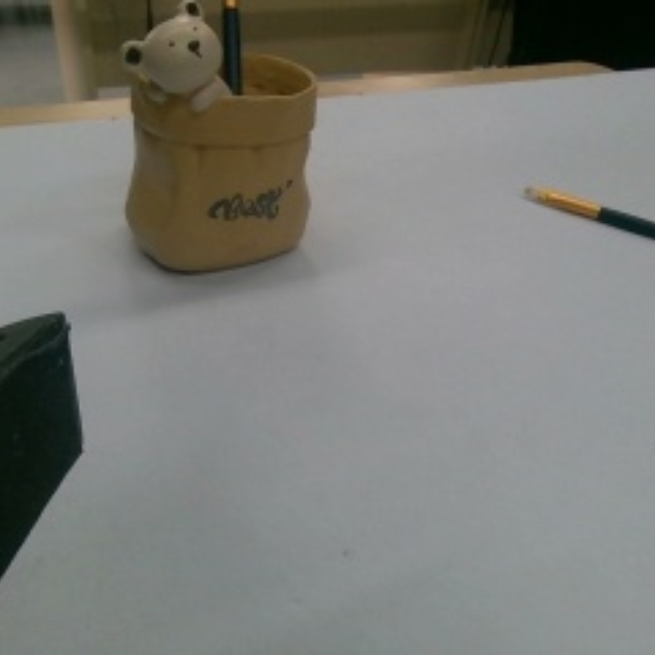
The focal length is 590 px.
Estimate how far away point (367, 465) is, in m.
0.191
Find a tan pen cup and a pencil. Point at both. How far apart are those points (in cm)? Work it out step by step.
Tan pen cup: at (216, 192), depth ≈ 23.9 cm
Pencil: at (582, 208), depth ≈ 34.0 cm
Gap in the image plane ≈ 19.6 cm
Depth gap = 34.0 - 23.9 = 10.1 cm
Distance = √(gap in the image plane² + depth gap²) = √(19.6² + 10.1²) = 22.0 cm
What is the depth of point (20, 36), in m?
3.031
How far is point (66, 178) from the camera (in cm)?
32.8
